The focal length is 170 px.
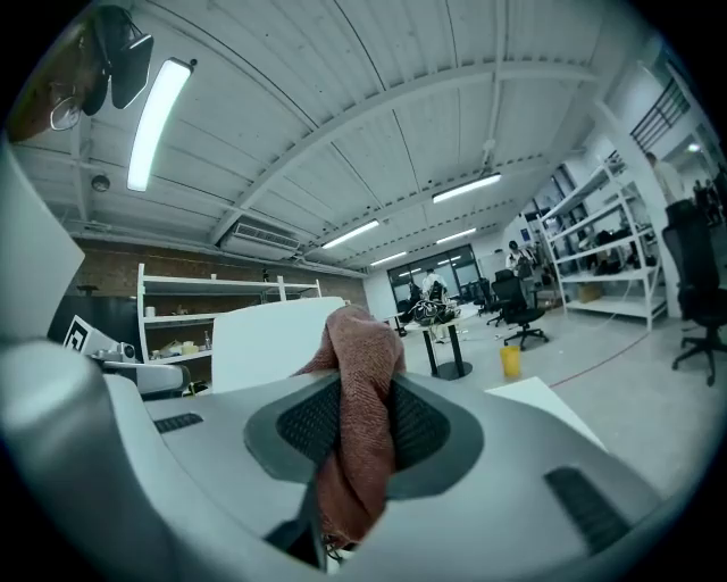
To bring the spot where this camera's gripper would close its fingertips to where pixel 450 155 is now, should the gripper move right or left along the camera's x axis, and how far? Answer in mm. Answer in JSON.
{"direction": "right", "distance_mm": 1294}

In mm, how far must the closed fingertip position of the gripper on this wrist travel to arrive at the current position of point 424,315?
1962

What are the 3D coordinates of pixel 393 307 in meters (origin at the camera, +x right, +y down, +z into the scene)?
(0.942, 0.693, 5.360)

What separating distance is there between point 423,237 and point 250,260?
182.10 inches

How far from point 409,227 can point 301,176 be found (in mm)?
3173

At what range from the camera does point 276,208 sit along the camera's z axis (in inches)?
98.91

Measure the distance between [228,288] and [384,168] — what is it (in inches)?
116.04

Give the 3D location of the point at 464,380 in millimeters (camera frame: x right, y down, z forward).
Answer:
(1203, 1137, 1742)

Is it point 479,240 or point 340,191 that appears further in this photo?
point 479,240

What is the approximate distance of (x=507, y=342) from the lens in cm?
219.8

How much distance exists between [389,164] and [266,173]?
1.630 meters

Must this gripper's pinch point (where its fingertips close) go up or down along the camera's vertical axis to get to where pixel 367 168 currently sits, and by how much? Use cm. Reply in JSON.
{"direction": "up", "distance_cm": 170.6}

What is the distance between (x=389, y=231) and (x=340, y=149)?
2.827m

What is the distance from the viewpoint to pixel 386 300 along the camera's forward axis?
216.41 inches

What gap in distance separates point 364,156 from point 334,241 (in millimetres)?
1778

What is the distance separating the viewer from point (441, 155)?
203.4 cm

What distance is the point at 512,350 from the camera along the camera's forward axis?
1443mm

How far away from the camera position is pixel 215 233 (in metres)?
2.195

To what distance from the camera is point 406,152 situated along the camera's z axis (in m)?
1.955

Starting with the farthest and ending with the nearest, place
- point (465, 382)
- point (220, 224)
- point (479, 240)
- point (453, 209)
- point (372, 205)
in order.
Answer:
point (479, 240) → point (453, 209) → point (372, 205) → point (220, 224) → point (465, 382)

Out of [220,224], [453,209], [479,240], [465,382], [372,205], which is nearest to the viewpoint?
[465,382]

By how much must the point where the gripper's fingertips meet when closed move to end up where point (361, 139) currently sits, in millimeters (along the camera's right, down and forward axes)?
(-17, -1754, 1536)

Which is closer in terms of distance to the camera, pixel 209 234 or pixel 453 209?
pixel 209 234

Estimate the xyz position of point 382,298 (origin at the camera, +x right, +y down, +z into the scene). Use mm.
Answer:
(601, 418, 5572)

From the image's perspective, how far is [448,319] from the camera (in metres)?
1.857

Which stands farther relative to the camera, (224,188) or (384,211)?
(384,211)

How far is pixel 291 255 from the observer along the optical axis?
3.698m
